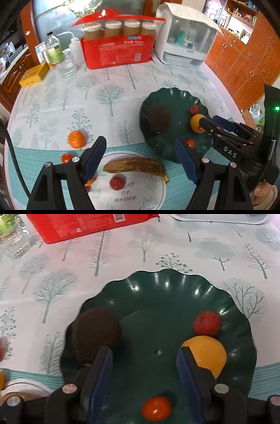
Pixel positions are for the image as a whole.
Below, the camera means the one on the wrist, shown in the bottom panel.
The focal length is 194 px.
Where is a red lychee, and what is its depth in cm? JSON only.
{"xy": [206, 323], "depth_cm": 22.3}
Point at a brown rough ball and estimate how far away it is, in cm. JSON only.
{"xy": [96, 333], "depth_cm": 20.9}
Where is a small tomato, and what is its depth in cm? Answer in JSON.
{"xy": [157, 408], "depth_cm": 17.6}
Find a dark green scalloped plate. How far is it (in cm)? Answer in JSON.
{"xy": [160, 279], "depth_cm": 28.5}
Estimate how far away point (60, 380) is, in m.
0.23
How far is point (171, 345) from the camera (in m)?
0.24
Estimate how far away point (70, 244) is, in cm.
42.1
